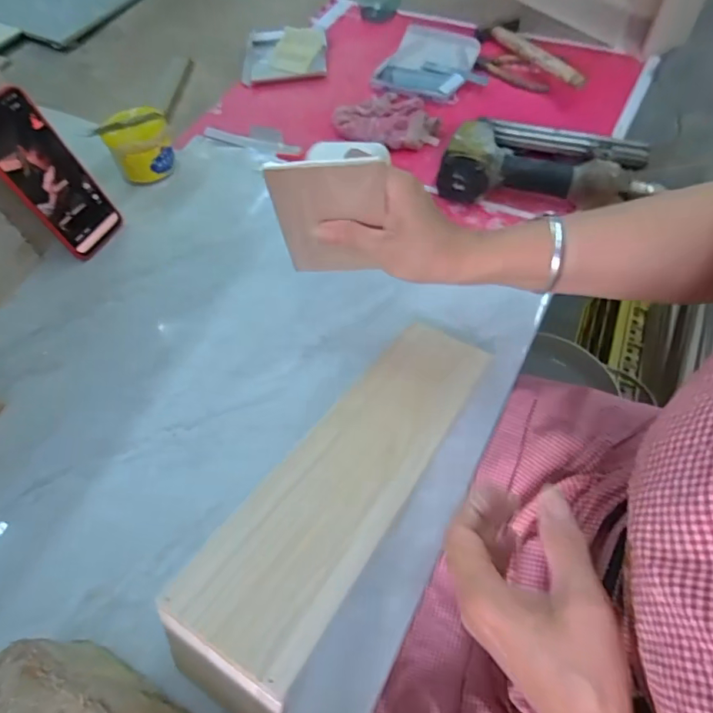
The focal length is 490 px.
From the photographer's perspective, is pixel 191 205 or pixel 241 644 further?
pixel 191 205

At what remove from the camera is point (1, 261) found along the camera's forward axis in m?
0.516

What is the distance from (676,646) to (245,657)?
0.202m

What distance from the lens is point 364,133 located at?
69.3 centimetres

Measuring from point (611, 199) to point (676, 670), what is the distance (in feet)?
1.647

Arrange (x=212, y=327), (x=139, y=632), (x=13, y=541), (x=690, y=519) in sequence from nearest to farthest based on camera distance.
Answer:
(x=690, y=519)
(x=139, y=632)
(x=13, y=541)
(x=212, y=327)

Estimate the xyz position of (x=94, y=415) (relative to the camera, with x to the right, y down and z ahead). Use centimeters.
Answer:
(-25.0, 5.7, 44.8)

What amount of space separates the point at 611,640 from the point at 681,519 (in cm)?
7.3

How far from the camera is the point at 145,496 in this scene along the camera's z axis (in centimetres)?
41.0

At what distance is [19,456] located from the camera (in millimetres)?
427

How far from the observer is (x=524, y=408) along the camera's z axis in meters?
0.536

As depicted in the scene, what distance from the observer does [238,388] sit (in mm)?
469

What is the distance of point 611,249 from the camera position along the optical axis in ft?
1.214

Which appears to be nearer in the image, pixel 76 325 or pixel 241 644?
pixel 241 644

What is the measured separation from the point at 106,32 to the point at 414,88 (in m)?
0.607

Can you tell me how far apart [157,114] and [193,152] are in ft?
0.264

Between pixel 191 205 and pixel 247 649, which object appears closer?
pixel 247 649

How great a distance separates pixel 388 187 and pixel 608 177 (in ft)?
1.074

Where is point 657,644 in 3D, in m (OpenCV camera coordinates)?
(0.135, 0.131, 0.221)

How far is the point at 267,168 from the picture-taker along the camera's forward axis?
0.359 metres

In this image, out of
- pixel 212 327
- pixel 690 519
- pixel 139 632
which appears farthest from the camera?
pixel 212 327

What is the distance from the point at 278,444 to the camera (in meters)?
0.437

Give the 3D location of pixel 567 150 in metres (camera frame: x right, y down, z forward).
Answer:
(0.262, -0.257, 0.643)
